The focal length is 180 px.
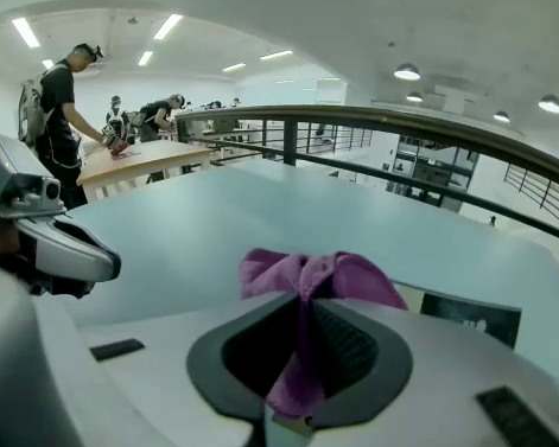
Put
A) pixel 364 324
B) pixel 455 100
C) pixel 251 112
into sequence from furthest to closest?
pixel 455 100 → pixel 251 112 → pixel 364 324

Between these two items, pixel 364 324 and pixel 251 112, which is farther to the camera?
pixel 251 112

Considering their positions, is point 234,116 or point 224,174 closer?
point 224,174

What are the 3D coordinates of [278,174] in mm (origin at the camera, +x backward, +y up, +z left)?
(-622, 173, 6)

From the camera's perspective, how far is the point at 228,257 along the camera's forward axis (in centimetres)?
26.9

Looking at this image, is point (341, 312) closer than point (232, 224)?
Yes

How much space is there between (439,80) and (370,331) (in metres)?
5.34

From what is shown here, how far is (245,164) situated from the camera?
0.73m

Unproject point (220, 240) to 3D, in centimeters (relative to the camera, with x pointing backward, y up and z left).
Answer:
(-30.5, -2.9, 10.1)

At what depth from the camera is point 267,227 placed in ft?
1.12

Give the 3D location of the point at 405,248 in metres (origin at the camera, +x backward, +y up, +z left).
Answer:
(-0.278, -0.051, -0.226)

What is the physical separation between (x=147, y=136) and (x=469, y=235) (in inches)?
122.32

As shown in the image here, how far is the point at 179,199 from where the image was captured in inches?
17.03

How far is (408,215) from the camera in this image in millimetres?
382

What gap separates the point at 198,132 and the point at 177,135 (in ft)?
0.70

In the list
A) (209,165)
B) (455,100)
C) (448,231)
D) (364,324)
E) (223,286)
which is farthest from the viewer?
(455,100)

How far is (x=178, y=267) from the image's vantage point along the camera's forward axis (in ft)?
0.81

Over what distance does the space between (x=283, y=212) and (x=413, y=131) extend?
0.52 metres

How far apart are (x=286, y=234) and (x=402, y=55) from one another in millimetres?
4388

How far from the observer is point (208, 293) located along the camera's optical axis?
213 mm

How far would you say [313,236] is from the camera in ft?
1.05

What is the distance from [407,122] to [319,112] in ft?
1.14

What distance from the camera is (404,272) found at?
0.23m
